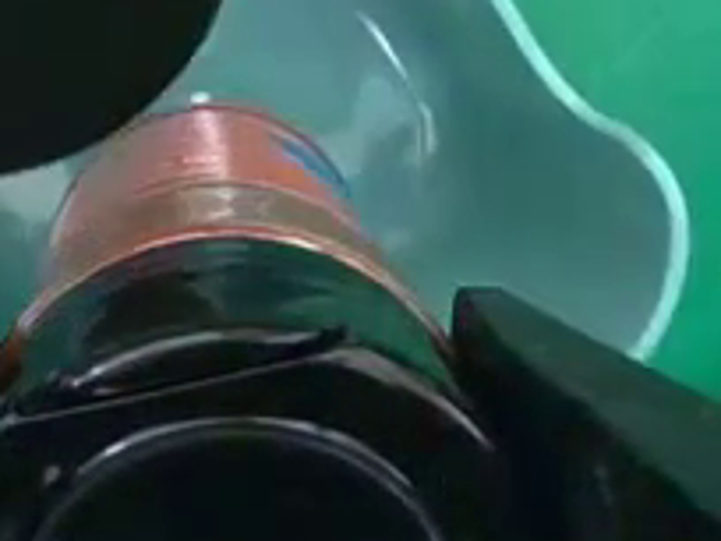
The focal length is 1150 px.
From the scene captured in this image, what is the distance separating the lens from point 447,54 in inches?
7.59

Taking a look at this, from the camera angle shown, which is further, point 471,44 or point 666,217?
point 471,44

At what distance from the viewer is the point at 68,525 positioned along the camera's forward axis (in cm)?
7.8

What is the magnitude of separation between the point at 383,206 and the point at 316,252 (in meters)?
0.114

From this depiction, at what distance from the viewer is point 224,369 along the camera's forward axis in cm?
7.9

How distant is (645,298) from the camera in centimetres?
16.6

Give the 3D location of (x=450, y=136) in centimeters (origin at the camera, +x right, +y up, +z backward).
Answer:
(1.5, 2.3, -20.4)

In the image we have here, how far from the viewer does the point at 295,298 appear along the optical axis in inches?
3.39

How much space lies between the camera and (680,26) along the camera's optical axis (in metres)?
0.226

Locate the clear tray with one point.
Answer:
[528, 164]

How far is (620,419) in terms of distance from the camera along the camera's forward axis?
0.084 m

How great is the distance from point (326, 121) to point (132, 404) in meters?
0.131

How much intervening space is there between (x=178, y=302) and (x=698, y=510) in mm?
36

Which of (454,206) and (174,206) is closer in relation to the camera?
(174,206)

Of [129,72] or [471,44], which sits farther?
[471,44]

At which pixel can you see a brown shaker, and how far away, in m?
(192, 256), 0.092 m

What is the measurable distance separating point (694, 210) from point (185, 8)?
6.64 inches

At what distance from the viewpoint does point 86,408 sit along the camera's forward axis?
7.8 cm

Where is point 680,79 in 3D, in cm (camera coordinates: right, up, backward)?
(5.9, 3.7, -22.9)
